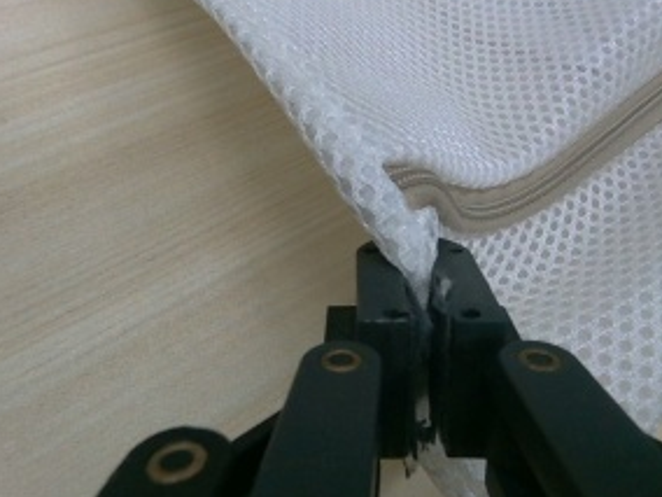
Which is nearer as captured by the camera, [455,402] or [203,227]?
[455,402]

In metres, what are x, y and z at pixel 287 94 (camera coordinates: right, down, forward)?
(-0.009, -0.033, 0.109)

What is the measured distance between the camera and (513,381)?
64 millimetres

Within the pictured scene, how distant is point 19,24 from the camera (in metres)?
0.156

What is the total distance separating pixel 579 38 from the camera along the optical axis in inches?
6.44

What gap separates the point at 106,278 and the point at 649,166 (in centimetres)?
15.6

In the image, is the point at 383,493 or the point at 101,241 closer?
the point at 383,493

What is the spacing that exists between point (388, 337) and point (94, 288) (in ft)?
0.274

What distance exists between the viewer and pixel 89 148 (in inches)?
5.65

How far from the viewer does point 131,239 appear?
13.5cm

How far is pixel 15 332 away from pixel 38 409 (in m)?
0.019

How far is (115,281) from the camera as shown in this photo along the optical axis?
130 mm

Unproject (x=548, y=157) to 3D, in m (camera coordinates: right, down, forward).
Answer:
(0.063, -0.026, 0.141)

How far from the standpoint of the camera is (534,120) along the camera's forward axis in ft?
0.487

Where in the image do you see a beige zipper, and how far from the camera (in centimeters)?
(621, 124), 15.5 centimeters

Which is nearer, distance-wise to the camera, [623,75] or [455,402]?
[455,402]

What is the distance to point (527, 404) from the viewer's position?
0.193ft

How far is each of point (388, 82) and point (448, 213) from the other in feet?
0.193
